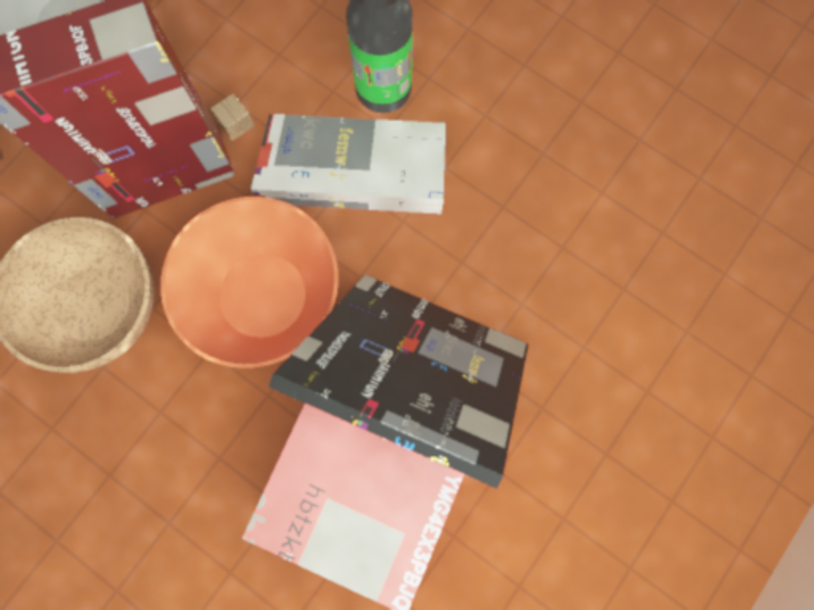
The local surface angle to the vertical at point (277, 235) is 32 deg.
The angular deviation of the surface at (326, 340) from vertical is 36 deg.
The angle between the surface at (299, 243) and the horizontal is 59 deg.
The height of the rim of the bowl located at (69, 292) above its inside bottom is 0.034 m.
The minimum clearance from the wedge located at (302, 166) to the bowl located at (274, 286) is 0.018 m.
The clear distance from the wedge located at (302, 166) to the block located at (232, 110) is 0.010 m.
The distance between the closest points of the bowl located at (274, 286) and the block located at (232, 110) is 0.070 m.
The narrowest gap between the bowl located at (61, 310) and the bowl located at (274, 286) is 0.013 m.
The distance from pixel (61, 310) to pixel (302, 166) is 0.200 m.
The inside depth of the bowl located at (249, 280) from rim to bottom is 0.042 m.
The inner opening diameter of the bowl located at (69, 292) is 0.099 m.
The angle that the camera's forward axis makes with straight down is 13 deg.
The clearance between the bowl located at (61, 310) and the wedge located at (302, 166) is 0.086 m.
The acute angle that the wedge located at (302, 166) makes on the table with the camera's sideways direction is 3 deg.
